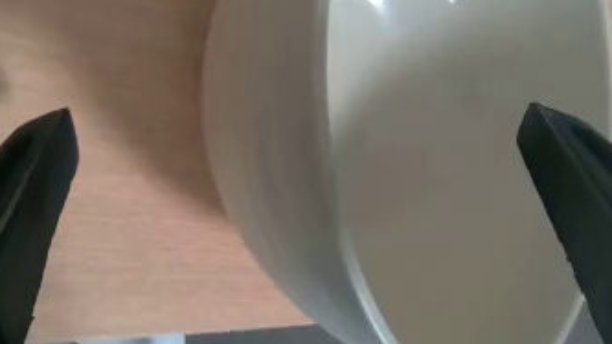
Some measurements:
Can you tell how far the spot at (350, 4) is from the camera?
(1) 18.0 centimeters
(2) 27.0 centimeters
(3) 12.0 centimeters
1

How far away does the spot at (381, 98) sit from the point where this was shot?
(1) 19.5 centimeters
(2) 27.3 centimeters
1

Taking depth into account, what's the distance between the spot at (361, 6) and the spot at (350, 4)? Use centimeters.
0.4 centimeters

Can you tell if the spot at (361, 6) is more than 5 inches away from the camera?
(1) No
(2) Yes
2

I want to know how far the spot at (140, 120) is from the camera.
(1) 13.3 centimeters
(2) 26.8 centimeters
1

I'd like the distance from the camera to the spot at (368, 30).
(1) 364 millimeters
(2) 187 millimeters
2

